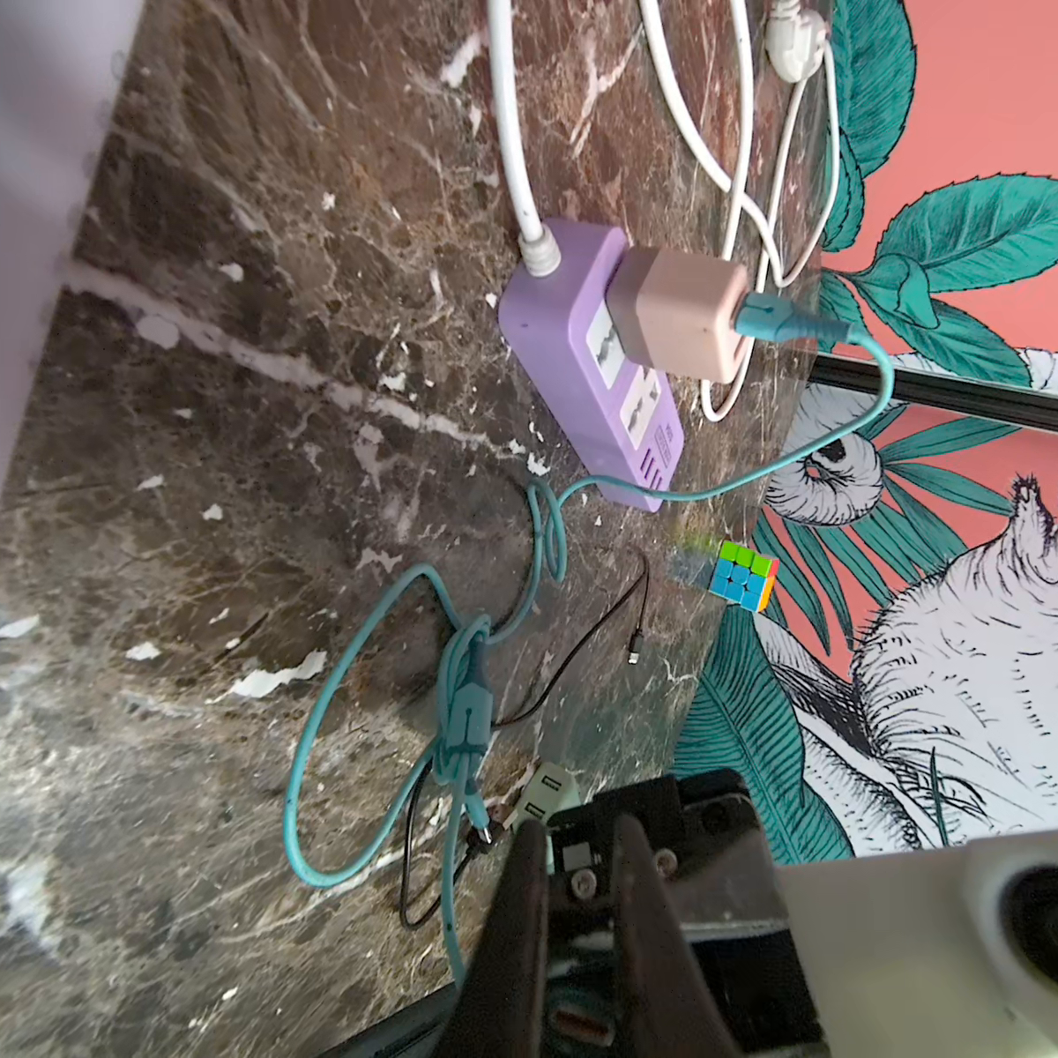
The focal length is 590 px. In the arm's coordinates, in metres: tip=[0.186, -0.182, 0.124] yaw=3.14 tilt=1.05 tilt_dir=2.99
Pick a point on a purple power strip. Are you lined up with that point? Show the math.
Purple power strip: at (607, 398)
Going straight down, the gripper lands at: (168, 599)
Gap right in the picture: about 0.161 m
Gap up in the picture: about -0.007 m (measured in the arm's xy plane; from this camera angle, the point appears above the landing spot)
Picture right, in the arm's axes = (cos(yaw), sin(yaw)) = (cos(3.14), sin(3.14)) = (-1.000, 0.002)
Picture up, in the arm's axes = (-sin(yaw), cos(yaw)) = (-0.002, -1.000)
Move = gap right * picture right + gap up * picture up = 0.161 * (-1.000, 0.002) + (-0.007) * (-0.002, -1.000) = (-0.161, 0.007) m
Goal = tip + move = (0.186, -0.182) + (-0.161, 0.007) = (0.025, -0.175) m
Distance to move = sqrt((-0.161)^2 + 0.007^2) = 0.161 m
Lined up (within 0.02 m)? 0.161 >= 0.02, so no
